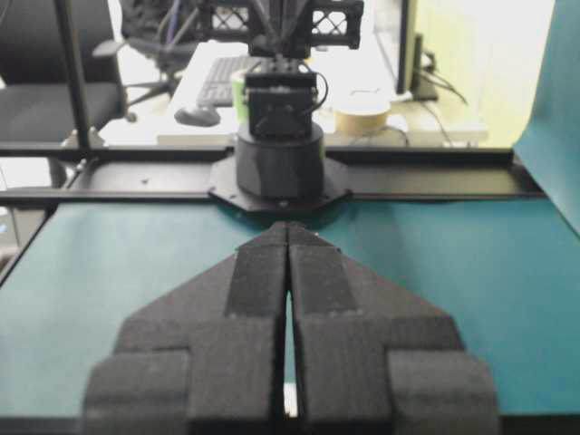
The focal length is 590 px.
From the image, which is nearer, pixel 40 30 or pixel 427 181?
pixel 427 181

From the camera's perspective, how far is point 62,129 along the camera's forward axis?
1475 millimetres

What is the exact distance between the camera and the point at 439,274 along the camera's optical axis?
0.465m

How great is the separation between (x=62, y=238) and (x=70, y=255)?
29mm

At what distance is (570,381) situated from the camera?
0.367m

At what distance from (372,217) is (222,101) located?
487mm

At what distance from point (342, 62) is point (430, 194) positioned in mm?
639

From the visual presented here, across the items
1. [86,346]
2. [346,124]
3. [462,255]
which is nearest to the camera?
[86,346]

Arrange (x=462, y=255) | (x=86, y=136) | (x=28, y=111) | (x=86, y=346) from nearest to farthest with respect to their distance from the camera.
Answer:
(x=86, y=346), (x=462, y=255), (x=86, y=136), (x=28, y=111)

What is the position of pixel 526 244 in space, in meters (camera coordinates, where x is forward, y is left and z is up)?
(0.505, -0.205, -0.016)

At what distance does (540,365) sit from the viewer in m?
0.379

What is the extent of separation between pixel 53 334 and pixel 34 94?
147.8cm

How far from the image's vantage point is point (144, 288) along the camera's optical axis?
45.8 centimetres

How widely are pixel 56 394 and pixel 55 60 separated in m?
1.599

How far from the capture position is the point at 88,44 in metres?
1.709

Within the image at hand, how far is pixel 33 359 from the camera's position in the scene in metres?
0.391

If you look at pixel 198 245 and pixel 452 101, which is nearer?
pixel 198 245

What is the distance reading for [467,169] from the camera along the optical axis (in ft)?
2.109

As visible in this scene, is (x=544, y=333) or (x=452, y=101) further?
(x=452, y=101)

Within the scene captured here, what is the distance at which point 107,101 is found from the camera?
1684mm

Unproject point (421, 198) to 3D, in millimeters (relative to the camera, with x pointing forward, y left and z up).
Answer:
(573, -132, 27)

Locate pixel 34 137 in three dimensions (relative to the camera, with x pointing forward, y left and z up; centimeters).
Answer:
(142.7, 61.0, 21.6)

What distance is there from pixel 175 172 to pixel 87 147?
0.377ft
